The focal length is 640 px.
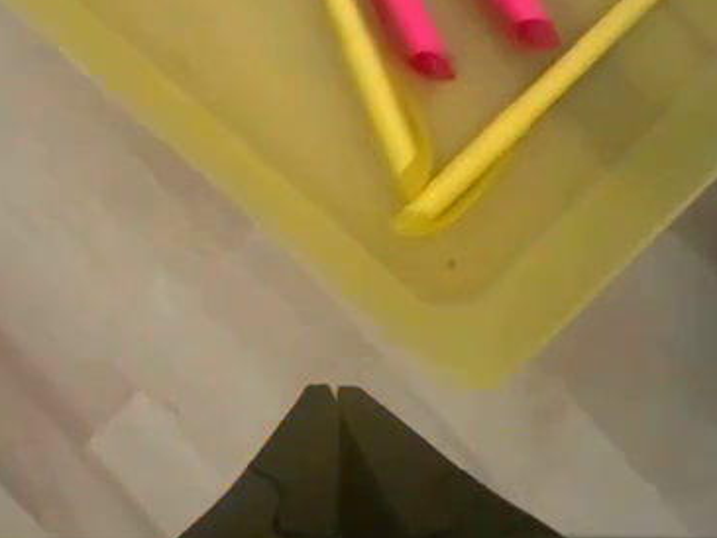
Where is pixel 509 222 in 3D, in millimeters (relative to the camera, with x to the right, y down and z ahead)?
(58, -18, 260)

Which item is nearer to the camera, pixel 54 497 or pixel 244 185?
pixel 244 185

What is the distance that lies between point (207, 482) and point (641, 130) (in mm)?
230

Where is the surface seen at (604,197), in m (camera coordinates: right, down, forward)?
(0.092, -0.027, 0.257)

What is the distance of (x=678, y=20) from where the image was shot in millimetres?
248

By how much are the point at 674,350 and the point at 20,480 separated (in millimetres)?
298

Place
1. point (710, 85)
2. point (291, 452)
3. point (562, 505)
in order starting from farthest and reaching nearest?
1. point (562, 505)
2. point (710, 85)
3. point (291, 452)

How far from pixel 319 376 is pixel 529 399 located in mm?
87

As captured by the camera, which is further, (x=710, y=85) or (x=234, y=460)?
(x=234, y=460)

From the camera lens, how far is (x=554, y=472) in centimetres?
27.3

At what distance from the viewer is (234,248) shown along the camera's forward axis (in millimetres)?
266

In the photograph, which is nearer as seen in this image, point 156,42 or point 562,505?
point 156,42

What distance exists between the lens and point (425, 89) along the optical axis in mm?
253

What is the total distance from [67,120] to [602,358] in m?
0.242

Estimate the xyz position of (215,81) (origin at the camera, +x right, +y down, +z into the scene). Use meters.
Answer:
(-0.059, -0.076, 0.256)

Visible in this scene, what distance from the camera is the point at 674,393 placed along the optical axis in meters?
0.267

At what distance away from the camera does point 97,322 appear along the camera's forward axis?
273 millimetres

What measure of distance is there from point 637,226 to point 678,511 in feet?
0.451

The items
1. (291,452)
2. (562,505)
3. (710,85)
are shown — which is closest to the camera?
(291,452)

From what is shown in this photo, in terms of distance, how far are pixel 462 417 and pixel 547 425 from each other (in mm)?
34

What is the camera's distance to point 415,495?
0.068 meters

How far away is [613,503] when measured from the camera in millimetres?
274

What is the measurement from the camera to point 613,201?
0.257 m
